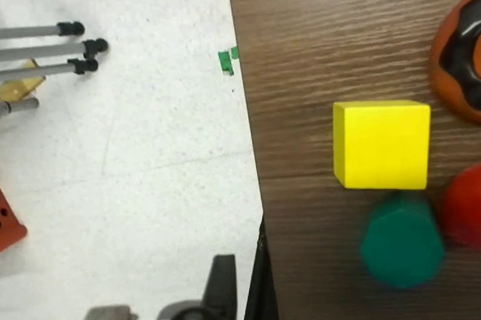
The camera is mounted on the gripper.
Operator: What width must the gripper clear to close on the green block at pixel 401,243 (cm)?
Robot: Around 3.8 centimetres, I'd say.
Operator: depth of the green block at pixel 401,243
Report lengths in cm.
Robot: 21.9 centimetres from the camera.
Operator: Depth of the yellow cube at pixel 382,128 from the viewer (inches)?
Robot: The camera is 8.5 inches from the yellow cube at pixel 382,128.
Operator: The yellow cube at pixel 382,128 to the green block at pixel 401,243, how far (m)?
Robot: Straight line: 0.055 metres.
